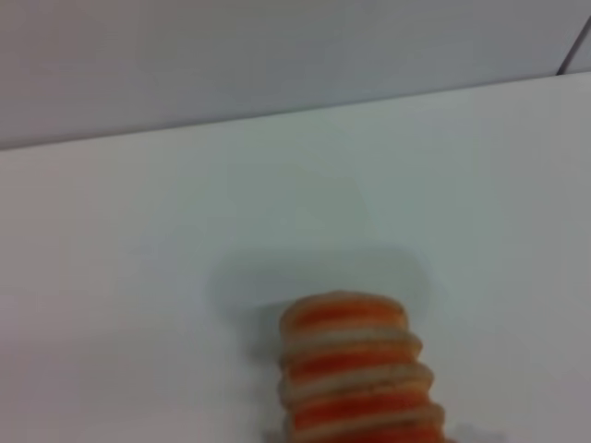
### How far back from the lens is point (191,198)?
Roughly 13.5 inches.

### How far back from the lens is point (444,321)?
Roughly 12.0 inches.

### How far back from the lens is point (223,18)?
Roughly 11.2 inches.

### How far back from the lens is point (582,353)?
Roughly 11.7 inches.

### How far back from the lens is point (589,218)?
Roughly 13.1 inches.

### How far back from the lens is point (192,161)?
Roughly 14.0 inches.

